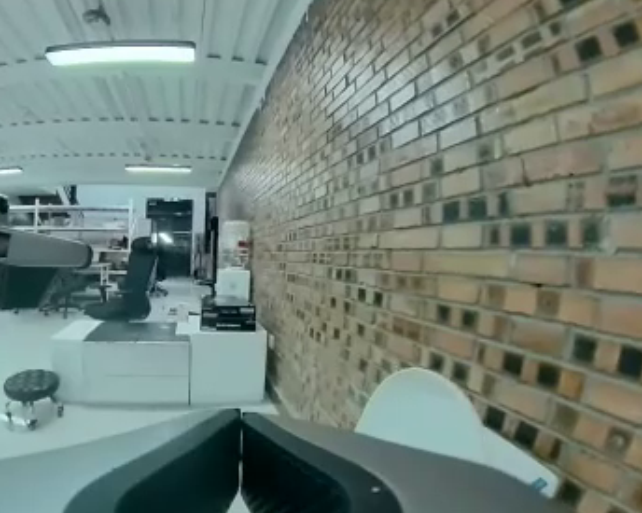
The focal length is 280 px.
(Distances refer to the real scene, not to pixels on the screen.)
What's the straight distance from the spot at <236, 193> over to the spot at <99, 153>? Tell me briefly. That's roughly 9.8 feet.
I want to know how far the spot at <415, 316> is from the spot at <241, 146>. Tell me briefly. Around 10.4 feet.
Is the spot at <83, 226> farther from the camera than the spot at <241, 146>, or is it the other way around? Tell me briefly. The more distant is the spot at <83, 226>.
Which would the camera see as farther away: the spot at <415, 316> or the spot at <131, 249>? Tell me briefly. Farther: the spot at <131, 249>
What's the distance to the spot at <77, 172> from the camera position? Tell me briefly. Close to 12.2 feet.
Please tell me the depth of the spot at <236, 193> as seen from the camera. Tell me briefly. Depth: 11.6 feet.
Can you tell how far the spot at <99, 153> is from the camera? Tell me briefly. I'd estimate 12.7 feet.
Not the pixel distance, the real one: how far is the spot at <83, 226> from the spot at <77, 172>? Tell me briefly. About 3.4 feet.
